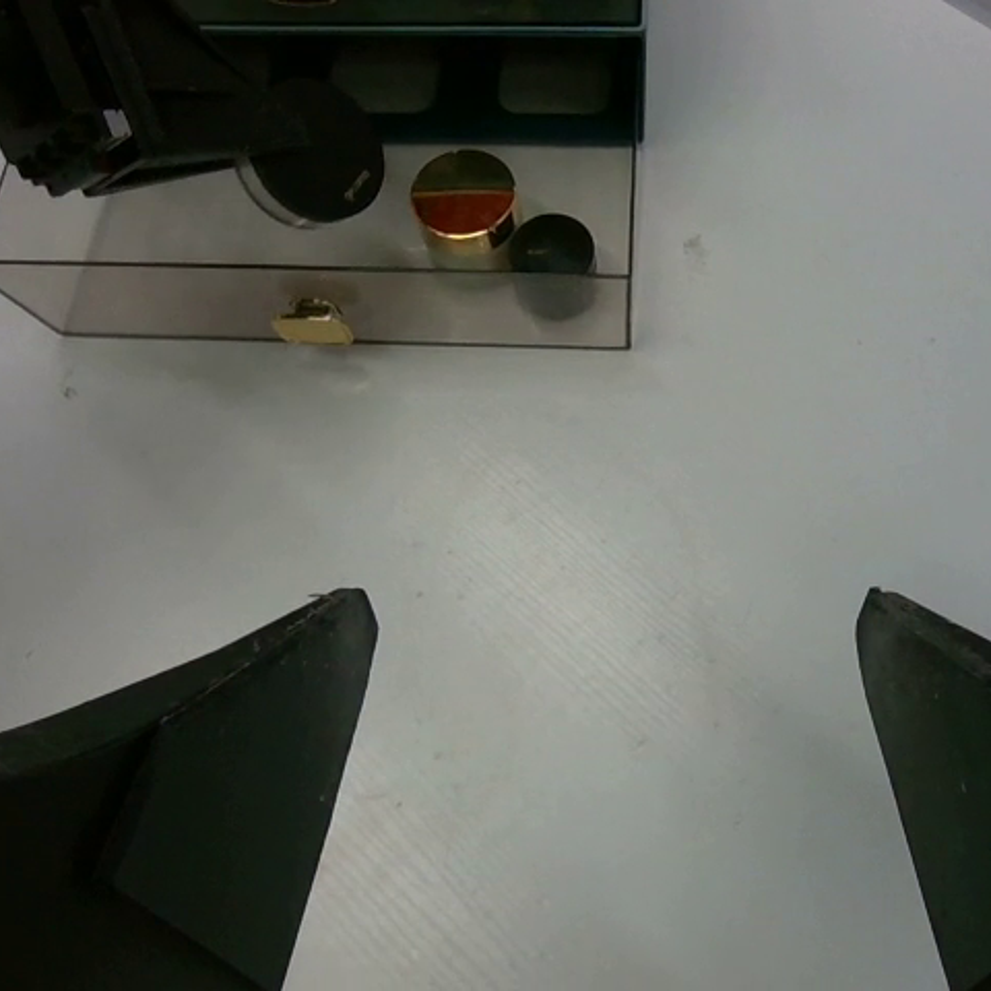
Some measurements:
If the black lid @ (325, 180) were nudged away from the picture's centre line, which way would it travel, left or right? left
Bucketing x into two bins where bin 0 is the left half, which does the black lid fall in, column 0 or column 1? column 0
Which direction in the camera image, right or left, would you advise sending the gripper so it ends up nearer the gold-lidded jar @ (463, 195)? left
